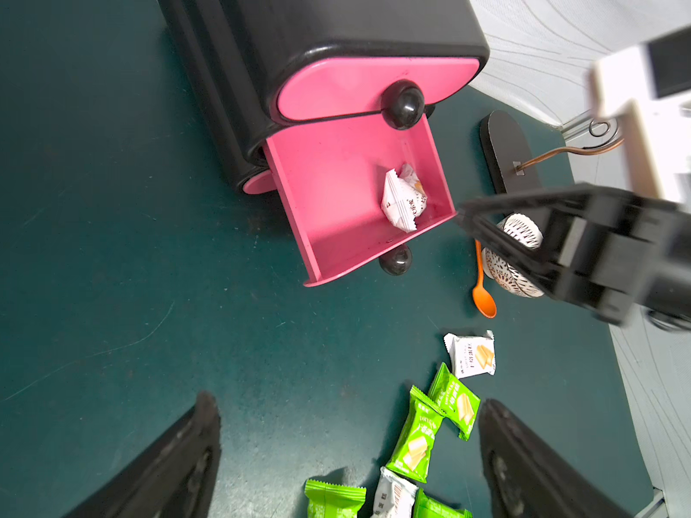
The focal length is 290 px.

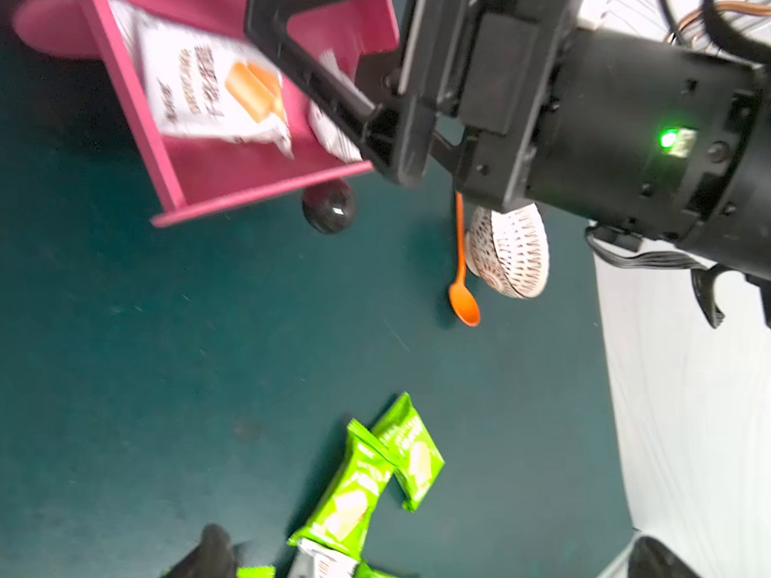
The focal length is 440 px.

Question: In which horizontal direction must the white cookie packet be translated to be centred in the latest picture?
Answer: Right

